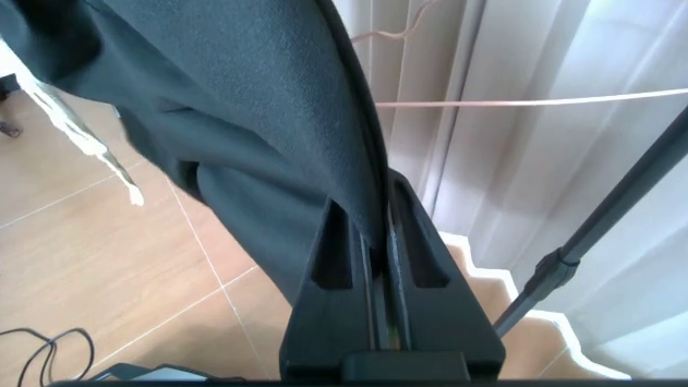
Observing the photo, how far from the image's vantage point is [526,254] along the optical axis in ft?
3.808

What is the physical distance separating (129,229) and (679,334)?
1.805m

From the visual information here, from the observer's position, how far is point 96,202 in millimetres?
1494

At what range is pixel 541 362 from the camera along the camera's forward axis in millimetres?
1111

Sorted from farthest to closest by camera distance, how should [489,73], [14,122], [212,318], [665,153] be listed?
[14,122] > [212,318] > [489,73] > [665,153]

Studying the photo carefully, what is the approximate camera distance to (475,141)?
3.428ft

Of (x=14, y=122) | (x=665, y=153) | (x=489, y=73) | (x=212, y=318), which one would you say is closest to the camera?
(x=665, y=153)

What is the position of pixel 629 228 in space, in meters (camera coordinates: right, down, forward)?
(0.677, 0.083, 0.820)

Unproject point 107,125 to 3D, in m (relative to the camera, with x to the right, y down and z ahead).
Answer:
(-1.247, -0.357, 1.815)

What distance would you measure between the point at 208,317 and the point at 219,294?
0.284ft

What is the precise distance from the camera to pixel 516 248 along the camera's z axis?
118.3 cm

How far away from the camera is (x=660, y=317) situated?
2.895 feet

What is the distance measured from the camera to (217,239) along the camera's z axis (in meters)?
1.423

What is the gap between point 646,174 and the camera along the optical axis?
0.887 ft

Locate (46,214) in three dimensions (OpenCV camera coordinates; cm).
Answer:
(-126.0, 8.8, 145.0)

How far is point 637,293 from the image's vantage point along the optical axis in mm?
901

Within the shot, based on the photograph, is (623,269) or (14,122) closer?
(623,269)

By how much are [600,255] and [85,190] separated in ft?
6.379

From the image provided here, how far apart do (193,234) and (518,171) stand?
3.959ft

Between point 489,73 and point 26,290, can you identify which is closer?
point 489,73

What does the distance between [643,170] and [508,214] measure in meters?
0.905

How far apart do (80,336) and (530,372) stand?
1.462 m

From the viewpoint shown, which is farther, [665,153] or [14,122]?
[14,122]
